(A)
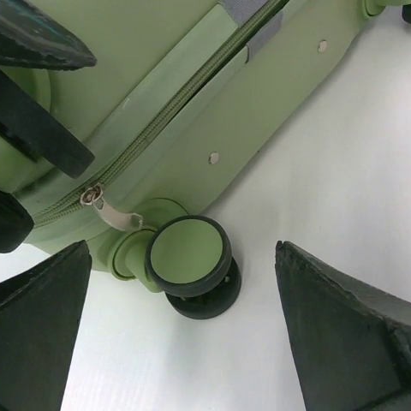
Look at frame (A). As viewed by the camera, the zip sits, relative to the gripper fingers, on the left.
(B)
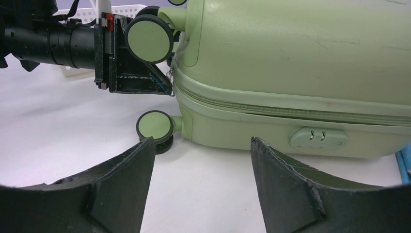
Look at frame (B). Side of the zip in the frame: right.
